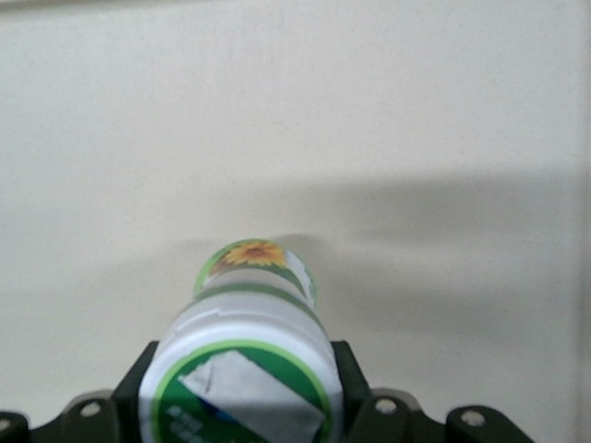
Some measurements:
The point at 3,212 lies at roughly 23.3 cm from the camera.
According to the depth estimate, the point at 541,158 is 21.6 cm from the camera.
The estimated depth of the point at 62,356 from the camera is 25.0 cm.
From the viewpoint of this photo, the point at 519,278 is 22.9 cm away.
